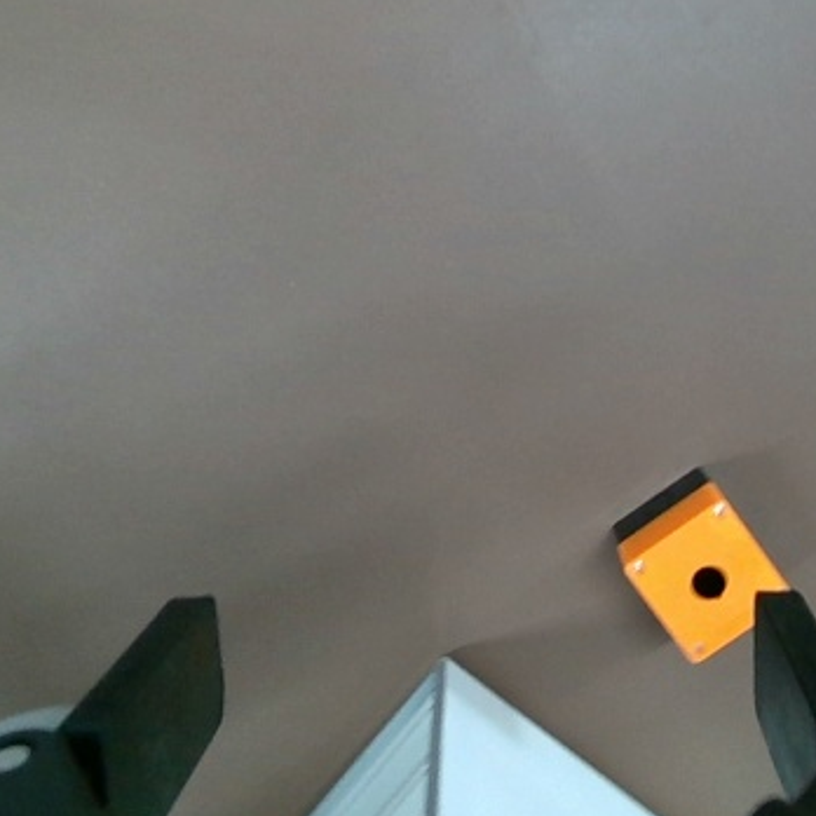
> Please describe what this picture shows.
The picture shows a greyish-brown surface bearing an orange and black box with a round hole, together with the corner of a white box-like object at the bottom edge and dark gripper fingers at the lower left and lower right.
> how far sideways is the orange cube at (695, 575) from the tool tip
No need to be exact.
Approximately 0.10 metres right.
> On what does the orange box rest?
On a plain greyish-brown surface.
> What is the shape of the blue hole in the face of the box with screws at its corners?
The hole is black, and it is round.
